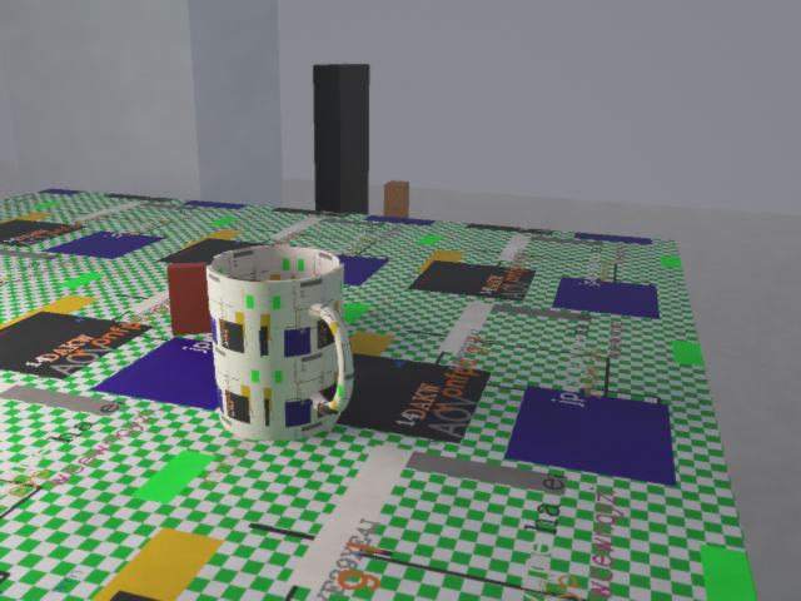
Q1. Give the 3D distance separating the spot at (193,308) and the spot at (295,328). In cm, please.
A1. 24.9

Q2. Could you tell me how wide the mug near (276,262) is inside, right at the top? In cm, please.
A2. 9.2

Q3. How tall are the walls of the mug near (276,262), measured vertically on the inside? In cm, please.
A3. 11.2

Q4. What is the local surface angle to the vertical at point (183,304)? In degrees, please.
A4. 0

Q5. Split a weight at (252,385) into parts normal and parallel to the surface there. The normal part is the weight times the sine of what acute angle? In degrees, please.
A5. 2

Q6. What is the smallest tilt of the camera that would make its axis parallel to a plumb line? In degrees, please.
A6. 71

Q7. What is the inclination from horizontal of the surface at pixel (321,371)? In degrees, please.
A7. 88

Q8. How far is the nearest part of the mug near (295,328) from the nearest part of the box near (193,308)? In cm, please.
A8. 13.9

